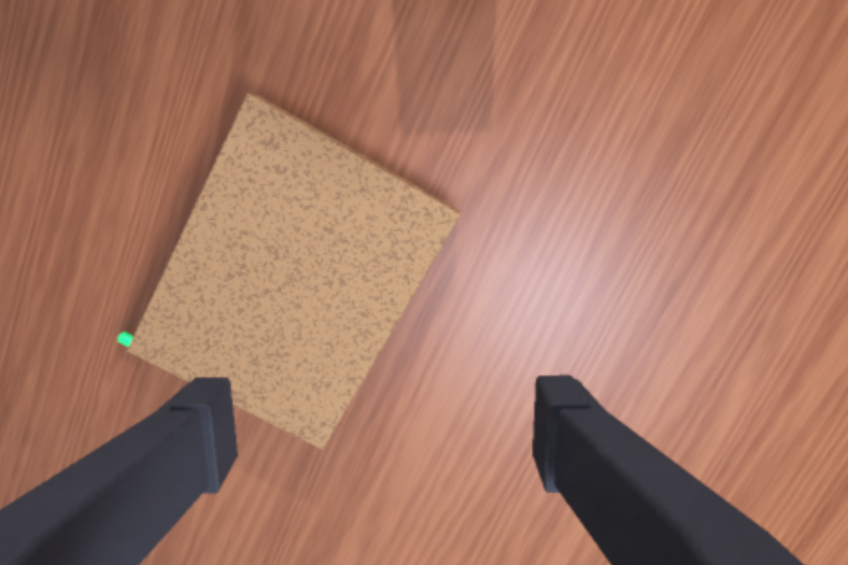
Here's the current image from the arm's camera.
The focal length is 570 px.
so is the box near x=291, y=271 left of the tool tip or what
A. Yes
B. No
A. Yes

Before grasping, in my camera's picture, do I need to go up or down to point straight at the spot at pixel x=387, y=230?
A. down
B. up
B. up

How far ahead of your fingertips is the box near x=291, y=271, counting only the way the gripper faces?
A. 0.177 metres
B. 0.087 metres
A. 0.177 metres

Is the spot at pixel x=387, y=230 beyond where the jaws end up after a 0.3 metres advance along their pointing direction?
A. No
B. Yes
A. No

